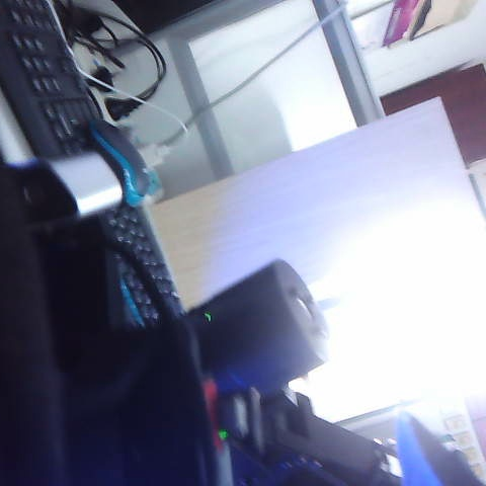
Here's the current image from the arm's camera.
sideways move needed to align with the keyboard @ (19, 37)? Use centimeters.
Left 21.7 cm.
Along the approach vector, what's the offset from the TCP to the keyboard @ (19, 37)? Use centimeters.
38.4 cm.
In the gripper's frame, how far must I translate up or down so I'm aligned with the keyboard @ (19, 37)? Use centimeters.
Up 4.1 cm.
